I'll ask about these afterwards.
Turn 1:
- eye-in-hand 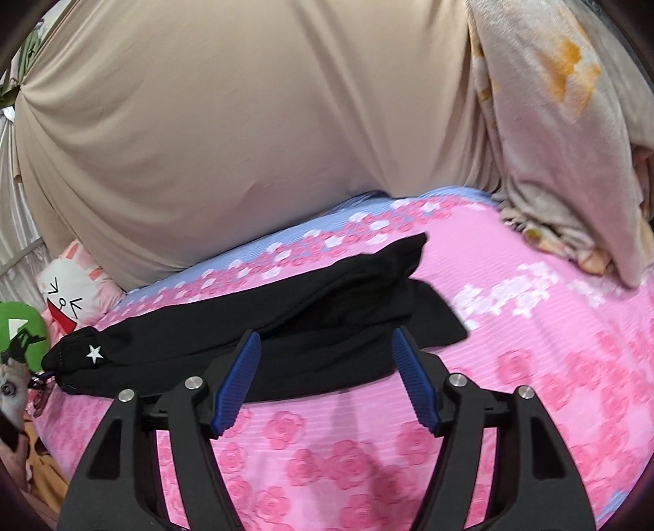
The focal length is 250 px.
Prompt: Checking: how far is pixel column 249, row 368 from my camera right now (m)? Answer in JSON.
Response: {"estimate_m": 0.098}

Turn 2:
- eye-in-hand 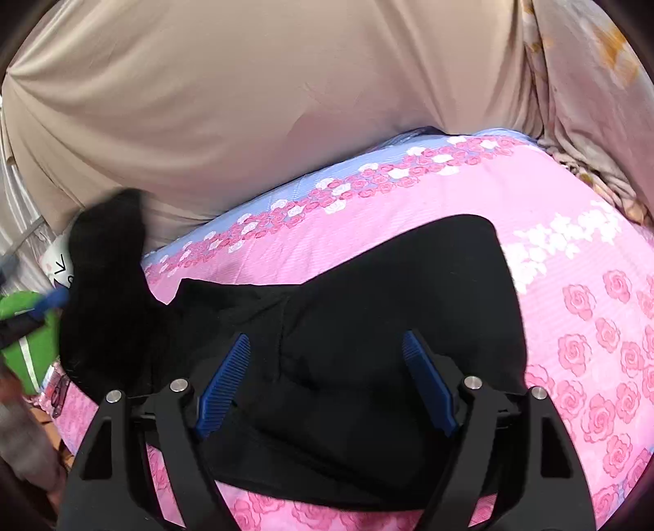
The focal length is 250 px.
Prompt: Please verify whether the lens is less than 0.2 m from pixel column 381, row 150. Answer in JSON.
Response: {"estimate": false}

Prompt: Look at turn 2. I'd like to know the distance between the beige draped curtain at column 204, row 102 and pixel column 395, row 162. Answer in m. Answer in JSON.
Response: {"estimate_m": 0.399}

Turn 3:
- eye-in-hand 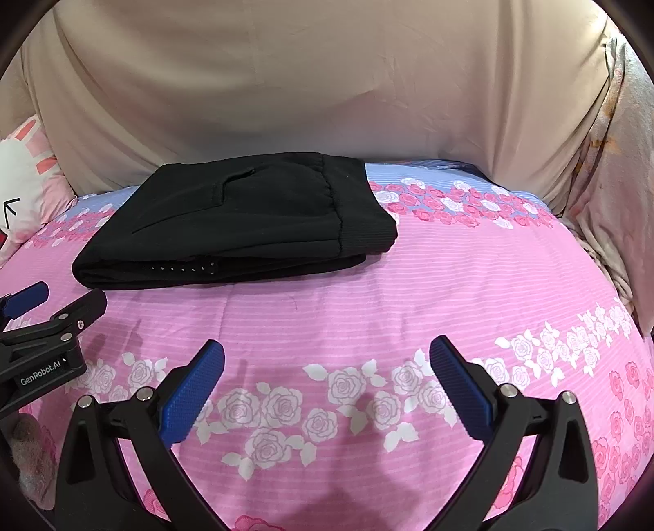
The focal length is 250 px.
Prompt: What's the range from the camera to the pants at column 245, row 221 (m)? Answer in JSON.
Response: {"estimate_m": 0.184}

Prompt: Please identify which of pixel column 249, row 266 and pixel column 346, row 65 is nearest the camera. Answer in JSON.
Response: {"estimate": "pixel column 249, row 266"}

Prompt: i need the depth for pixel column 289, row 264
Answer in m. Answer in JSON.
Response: {"estimate_m": 0.205}

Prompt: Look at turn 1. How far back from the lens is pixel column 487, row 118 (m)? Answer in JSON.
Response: {"estimate_m": 0.345}

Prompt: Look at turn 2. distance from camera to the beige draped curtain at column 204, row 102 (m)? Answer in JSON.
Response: {"estimate_m": 0.371}

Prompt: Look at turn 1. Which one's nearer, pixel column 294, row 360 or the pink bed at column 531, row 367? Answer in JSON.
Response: {"estimate": "pink bed at column 531, row 367"}

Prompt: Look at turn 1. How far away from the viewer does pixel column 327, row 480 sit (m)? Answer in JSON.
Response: {"estimate_m": 0.134}

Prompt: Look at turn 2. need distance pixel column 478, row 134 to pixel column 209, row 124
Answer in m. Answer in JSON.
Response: {"estimate_m": 0.566}

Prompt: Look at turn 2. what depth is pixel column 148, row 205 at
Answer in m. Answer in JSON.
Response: {"estimate_m": 0.578}

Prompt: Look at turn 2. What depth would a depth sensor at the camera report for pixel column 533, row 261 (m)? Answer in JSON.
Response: {"estimate_m": 0.190}

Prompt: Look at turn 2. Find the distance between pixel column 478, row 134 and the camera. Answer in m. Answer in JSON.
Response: {"estimate_m": 0.424}

